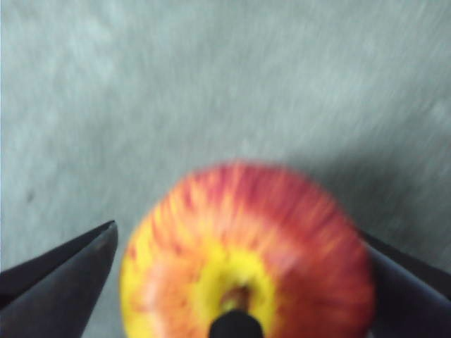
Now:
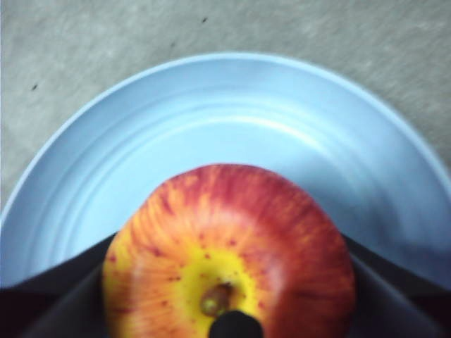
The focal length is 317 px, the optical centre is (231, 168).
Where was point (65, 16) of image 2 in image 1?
out of view
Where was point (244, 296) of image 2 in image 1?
moved
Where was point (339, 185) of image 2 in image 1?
out of view
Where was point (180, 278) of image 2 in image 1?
moved
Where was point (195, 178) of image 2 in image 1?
moved
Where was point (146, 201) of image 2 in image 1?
moved
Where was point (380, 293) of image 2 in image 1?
on the gripper
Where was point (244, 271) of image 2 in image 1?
moved
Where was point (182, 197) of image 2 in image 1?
moved
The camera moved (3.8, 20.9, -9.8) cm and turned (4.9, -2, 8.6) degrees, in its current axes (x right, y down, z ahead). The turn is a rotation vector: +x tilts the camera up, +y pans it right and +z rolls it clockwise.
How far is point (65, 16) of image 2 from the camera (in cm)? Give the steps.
Match in image 1: out of view, so can't triangulate
Depth by eye ≈ 23.1 cm
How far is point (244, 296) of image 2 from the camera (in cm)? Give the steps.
Match in image 1: it moved, so can't triangulate
Depth by eye ≈ 7.8 cm
